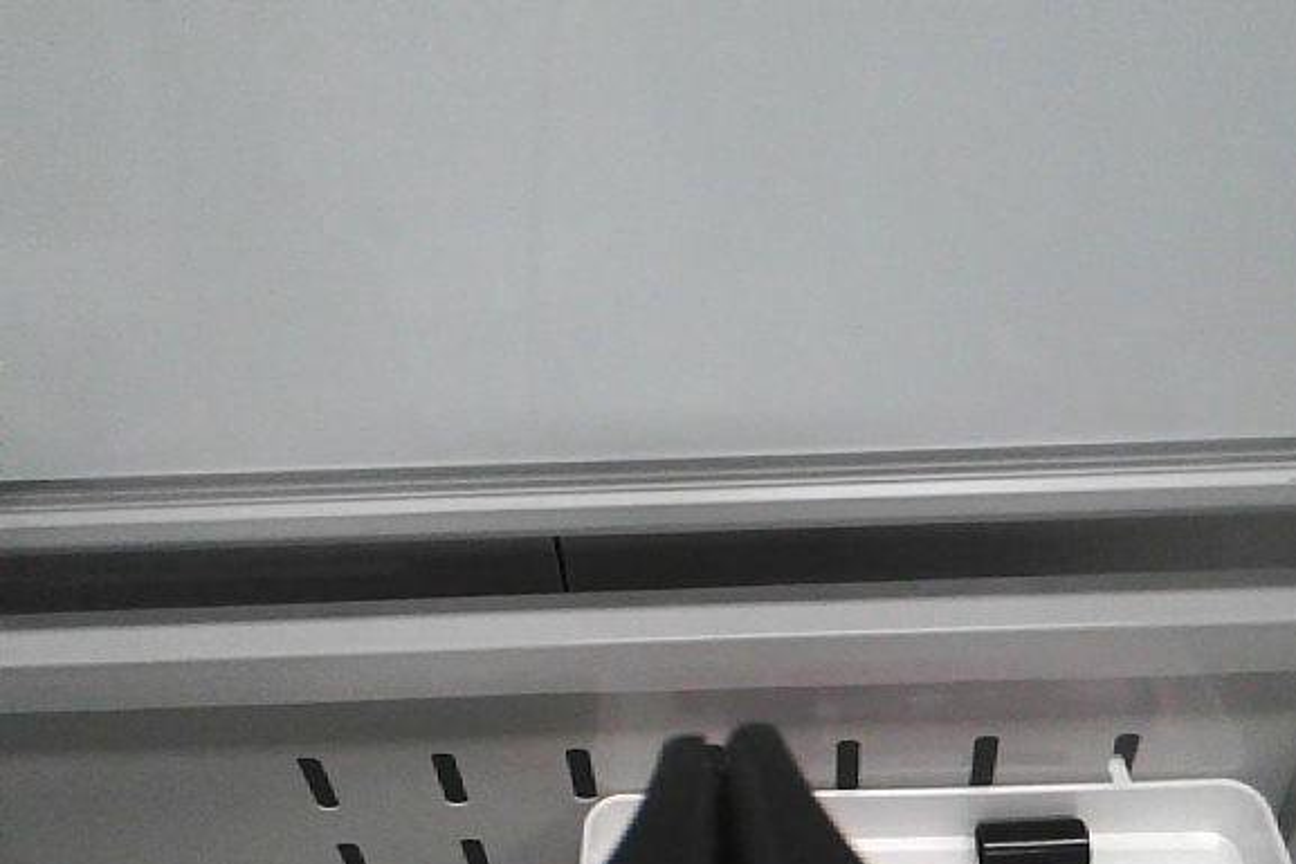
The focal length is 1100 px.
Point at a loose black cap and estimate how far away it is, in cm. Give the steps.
Pixel: (1032, 844)
Edge pixels: (975, 848), (1090, 848)
Size in the image = 1090 − 975 = 115 px
Real size ≈ 3.3 cm
Distance = focal length × real size ÷ size in the image = 1100 × 3.3 ÷ 115 = 31.6 cm
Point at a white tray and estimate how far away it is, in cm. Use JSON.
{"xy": [1261, 835], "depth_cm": 31.5}
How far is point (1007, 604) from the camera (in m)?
0.287
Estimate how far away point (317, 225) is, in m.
0.219
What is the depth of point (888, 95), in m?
0.203
